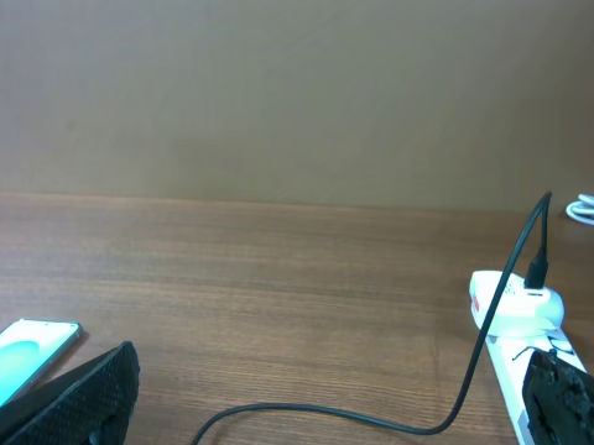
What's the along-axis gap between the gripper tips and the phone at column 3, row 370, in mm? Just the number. 167
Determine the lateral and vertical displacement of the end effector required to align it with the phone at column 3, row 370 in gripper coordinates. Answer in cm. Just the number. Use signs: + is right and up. [-26.6, -17.0]
